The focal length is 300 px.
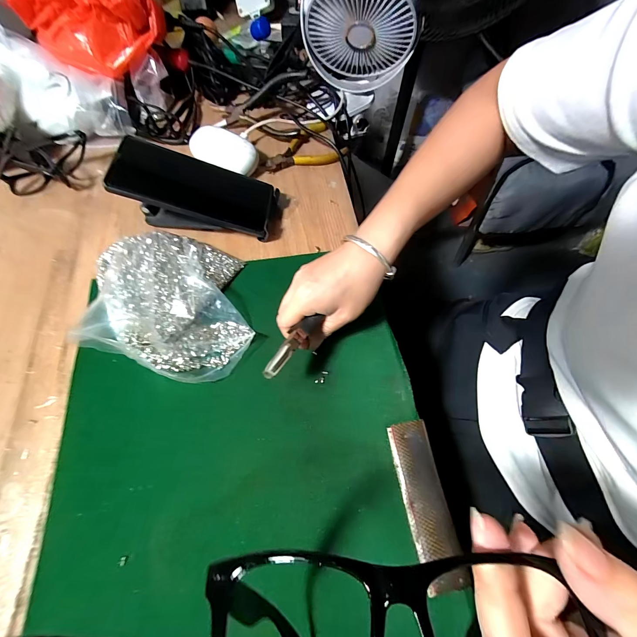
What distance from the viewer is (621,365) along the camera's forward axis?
0.167 m

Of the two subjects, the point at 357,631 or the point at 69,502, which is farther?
the point at 69,502

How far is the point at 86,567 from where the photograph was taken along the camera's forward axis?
22.9cm

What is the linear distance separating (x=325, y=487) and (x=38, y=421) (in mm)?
264

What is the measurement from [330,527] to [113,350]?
8.51 inches

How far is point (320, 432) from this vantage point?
27.4 centimetres

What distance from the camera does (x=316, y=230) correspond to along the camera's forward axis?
37.4cm

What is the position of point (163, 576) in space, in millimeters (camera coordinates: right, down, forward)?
(-115, 191, 225)

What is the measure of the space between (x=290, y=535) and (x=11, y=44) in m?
0.684

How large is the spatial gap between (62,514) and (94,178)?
1.303ft

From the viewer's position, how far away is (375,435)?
0.271m

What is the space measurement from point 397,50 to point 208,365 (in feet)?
1.625

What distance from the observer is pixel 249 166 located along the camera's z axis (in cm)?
39.4

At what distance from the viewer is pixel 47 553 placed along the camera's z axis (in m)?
0.233

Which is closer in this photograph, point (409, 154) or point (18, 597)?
point (18, 597)

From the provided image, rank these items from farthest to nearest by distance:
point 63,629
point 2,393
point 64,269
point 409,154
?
point 409,154 → point 64,269 → point 2,393 → point 63,629

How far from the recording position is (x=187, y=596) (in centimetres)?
21.7

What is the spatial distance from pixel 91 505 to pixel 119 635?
90mm

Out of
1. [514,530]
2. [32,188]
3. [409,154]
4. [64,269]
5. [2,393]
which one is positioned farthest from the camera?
[409,154]

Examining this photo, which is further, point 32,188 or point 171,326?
point 32,188

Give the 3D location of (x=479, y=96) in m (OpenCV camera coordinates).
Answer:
(0.140, -0.193, 0.264)

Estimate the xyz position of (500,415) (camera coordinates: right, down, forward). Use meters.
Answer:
(0.180, 0.096, 0.300)

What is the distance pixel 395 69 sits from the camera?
449 mm
